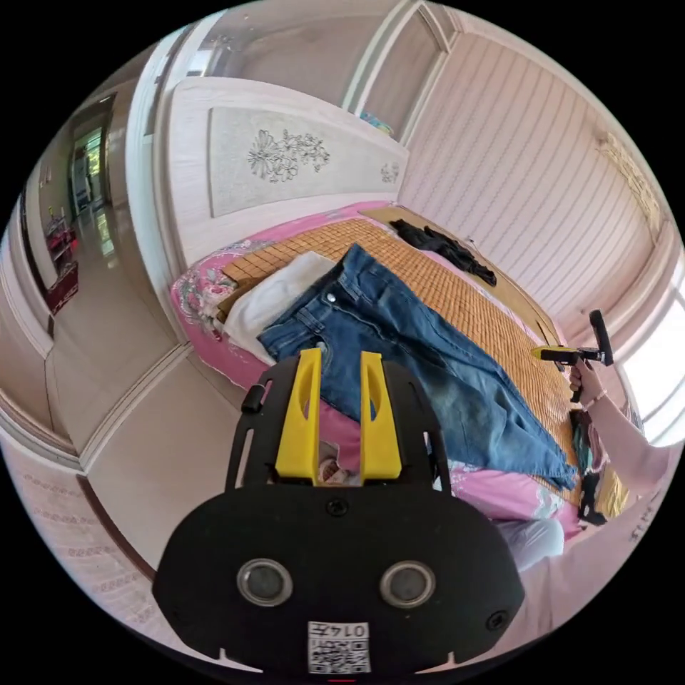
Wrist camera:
Query: Can you tell how far the surface at (398,238) is from the camera? Measure in centimeters.
Result: Approx. 96.2 centimeters.
Query: For this image, determine the depth of the surface at (486,307). Measure in centimeters.
Result: Approx. 83.0 centimeters.
Query: closer one? the surface at (331,242) / the surface at (227,371)
Result: The surface at (227,371).
Query: Tell me if the surface at (511,282) is farther away than the surface at (313,335).
Result: Yes.
Query: I want to know how far the surface at (431,225) is from the camera. Measure in centimeters.
Result: Approx. 143.8 centimeters.
Query: Between the surface at (398,238) and the surface at (431,225), how far is it? Measure in centimeters.
Result: Approx. 79.9 centimeters.
Query: How far would I have to move to get from the surface at (313,335) to the surface at (227,371) in a straight line? Measure in centimeters.
Result: Approx. 36.8 centimeters.
Query: Report the point-to-point distance between the surface at (331,242) and the surface at (511,282). Measure in centimeters.
Result: Approx. 165.0 centimeters.
